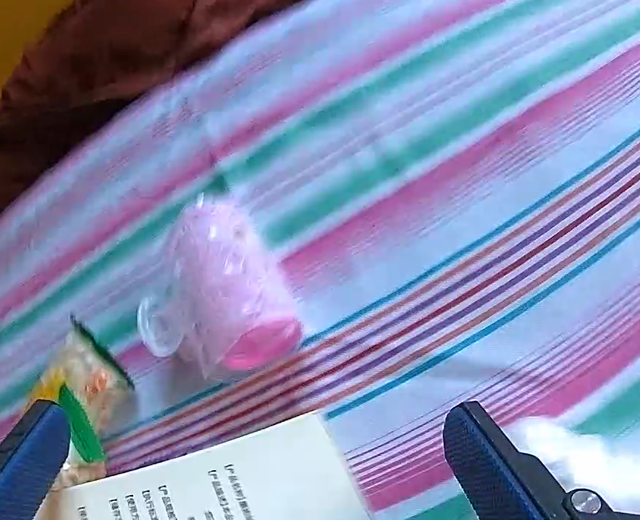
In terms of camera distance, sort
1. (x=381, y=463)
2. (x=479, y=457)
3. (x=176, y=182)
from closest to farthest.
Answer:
(x=479, y=457) < (x=381, y=463) < (x=176, y=182)

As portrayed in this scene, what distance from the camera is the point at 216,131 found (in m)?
0.24

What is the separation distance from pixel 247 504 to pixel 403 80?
0.20m

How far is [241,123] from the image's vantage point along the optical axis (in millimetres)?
240

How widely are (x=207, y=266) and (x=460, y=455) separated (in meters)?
0.11

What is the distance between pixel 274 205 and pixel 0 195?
33.4 centimetres

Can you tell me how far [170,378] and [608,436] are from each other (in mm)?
180

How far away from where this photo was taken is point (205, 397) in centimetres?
18.0

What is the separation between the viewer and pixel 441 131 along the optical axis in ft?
0.64

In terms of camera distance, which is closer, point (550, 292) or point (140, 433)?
point (550, 292)

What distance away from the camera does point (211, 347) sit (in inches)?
6.23

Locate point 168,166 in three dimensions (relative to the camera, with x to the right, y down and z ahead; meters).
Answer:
(-0.086, -0.055, 0.246)

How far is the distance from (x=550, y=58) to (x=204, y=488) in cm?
23.3

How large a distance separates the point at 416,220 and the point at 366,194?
2.6 cm

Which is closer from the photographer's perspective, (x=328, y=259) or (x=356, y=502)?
(x=356, y=502)

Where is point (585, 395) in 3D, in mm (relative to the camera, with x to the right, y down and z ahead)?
(94, 45, 132)

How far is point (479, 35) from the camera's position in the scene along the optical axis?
8.28 inches

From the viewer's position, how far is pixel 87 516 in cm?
8.8

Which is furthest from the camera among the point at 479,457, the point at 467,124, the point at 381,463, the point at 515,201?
the point at 467,124

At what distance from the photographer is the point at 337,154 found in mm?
209

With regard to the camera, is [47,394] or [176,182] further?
[176,182]

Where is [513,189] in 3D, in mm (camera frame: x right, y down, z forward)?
(80, -29, 172)

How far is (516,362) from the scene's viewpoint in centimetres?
14.6
